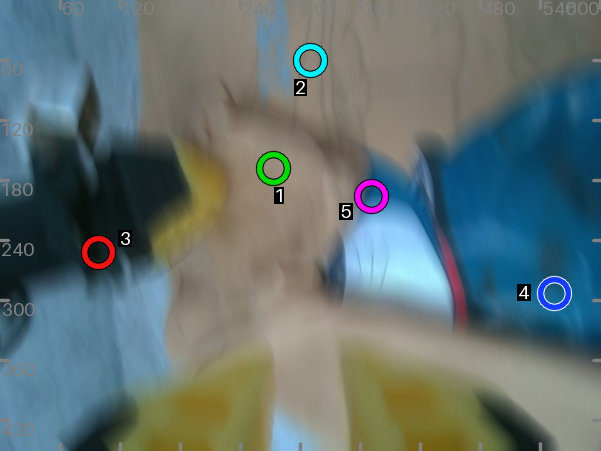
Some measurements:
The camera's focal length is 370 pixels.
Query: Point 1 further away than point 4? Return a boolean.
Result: True
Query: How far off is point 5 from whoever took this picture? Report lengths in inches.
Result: From the viewpoint of this photo, point 5 is 6.7 inches away.
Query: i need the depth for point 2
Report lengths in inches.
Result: Looking through the camera, point 2 is about 7.2 inches away.
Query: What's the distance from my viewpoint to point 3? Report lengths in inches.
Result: Point 3 appears at a camera distance of 7.6 inches.
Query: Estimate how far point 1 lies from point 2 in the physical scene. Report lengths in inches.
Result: The segment joining point 2 and point 1 has a length of 2.3 inches.
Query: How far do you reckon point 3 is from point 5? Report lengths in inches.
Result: The estimated distance from point 5 to point 3 is 5.7 inches.
